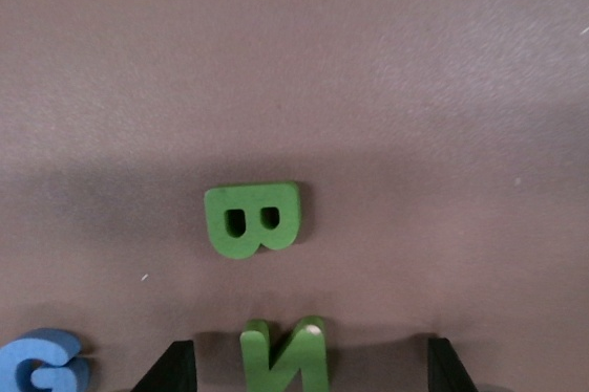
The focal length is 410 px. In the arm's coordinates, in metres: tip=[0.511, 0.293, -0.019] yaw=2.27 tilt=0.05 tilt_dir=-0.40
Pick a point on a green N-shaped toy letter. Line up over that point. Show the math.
Green N-shaped toy letter: pixel (269, 375)
Where the gripper would land: (311, 347)
Offset right in the image ≈ -0.013 m
Offset up in the image ≈ 0.000 m
Image right, in the arm's axes = (cos(yaw), sin(yaw)) = (cos(2.27), sin(2.27)) = (-0.644, 0.765)
Image up, in the arm's axes = (-sin(yaw), cos(yaw)) = (-0.765, -0.644)
Move = offset right × image right + offset up × image up = -0.013 × (-0.644, 0.765) + 0.000 × (-0.765, -0.644) = (0.008, -0.010) m
New position = tip + move = (0.511, 0.293) + (0.008, -0.010) = (0.519, 0.283) m
Length of the move = √(0.008² + (-0.010)²) = 0.013 m
Already lined up (within 0.02 m)? 0.013 < 0.02, so yes
